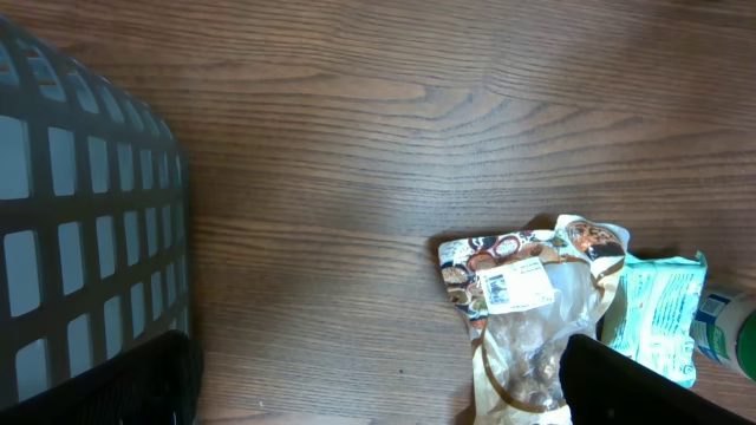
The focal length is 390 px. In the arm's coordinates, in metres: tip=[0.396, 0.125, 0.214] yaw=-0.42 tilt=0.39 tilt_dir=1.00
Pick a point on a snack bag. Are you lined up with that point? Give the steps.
Snack bag: pixel (532, 279)
Spot straight below the gripper: (361, 236)
Gap right in the picture ~ 0.126 m
Gap up in the picture ~ -0.026 m
Picture right, in the arm's axes = (cos(yaw), sin(yaw)) = (cos(-0.42), sin(-0.42)) = (0.913, -0.408)
Picture up, in the arm's axes = (-sin(yaw), cos(yaw)) = (0.408, 0.913)
Move = gap right * picture right + gap up * picture up = 0.126 * (0.913, -0.408) + (-0.026) * (0.408, 0.913) = (0.104, -0.075) m
Target = tip + move = (0.396, 0.125) + (0.104, -0.075) = (0.500, 0.050) m
Distance to move = sqrt(0.104**2 + (-0.075)**2) = 0.128 m
Lined up (within 0.02 m)? 0.128 >= 0.02, so no
